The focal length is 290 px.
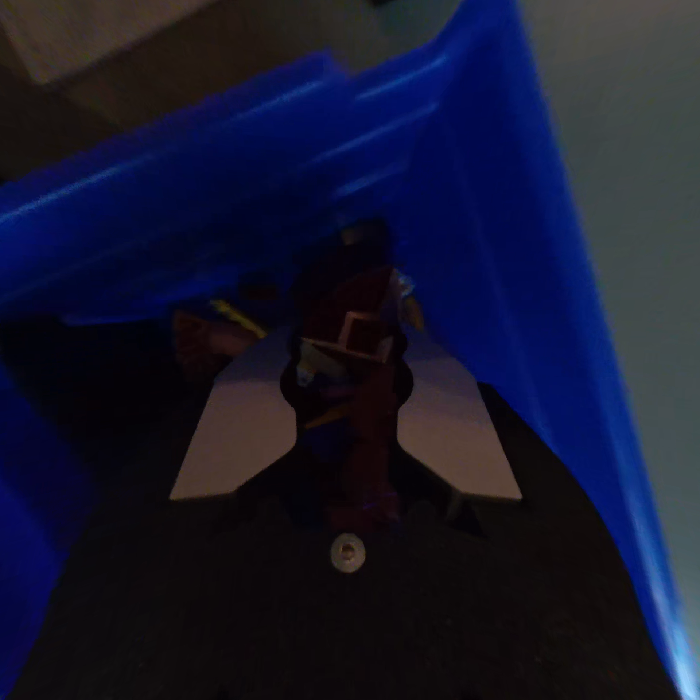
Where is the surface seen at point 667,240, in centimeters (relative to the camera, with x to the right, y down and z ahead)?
(18.0, -6.2, 16.7)

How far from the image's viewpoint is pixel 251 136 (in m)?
0.06

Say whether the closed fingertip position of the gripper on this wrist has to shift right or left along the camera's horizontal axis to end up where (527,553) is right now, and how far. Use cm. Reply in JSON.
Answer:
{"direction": "right", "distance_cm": 3.3}

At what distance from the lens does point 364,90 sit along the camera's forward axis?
63mm

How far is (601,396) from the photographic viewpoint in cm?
7.1

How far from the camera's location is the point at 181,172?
6.4 cm

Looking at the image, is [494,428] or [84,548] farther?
[494,428]

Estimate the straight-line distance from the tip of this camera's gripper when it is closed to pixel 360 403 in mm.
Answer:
42

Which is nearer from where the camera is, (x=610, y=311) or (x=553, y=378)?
(x=553, y=378)

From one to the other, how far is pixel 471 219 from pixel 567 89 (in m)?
0.14

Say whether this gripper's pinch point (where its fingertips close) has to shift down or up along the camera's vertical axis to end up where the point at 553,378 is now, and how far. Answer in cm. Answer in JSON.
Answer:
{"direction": "down", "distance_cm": 1.9}

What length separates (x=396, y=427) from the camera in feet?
0.25

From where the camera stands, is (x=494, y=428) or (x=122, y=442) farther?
(x=122, y=442)

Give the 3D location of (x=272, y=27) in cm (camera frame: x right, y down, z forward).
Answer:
(-3.9, -16.1, 14.7)

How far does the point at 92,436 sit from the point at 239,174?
94 millimetres

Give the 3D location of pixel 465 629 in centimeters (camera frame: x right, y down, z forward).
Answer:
(1.6, 3.9, 4.1)

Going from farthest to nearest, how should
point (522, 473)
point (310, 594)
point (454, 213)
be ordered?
point (454, 213) → point (522, 473) → point (310, 594)

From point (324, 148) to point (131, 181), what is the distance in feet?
0.15

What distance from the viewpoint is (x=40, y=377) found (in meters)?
0.09

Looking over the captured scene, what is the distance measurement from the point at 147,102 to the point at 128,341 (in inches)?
4.90

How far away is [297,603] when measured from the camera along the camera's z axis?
0.143ft

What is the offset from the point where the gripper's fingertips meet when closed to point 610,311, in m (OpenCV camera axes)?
(0.154, -0.012, 0.029)

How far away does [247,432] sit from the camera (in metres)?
0.07

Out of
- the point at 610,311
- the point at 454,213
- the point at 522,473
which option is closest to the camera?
the point at 522,473

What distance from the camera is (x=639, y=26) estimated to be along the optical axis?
150 mm

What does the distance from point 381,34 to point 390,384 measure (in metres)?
0.18

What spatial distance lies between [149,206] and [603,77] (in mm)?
226
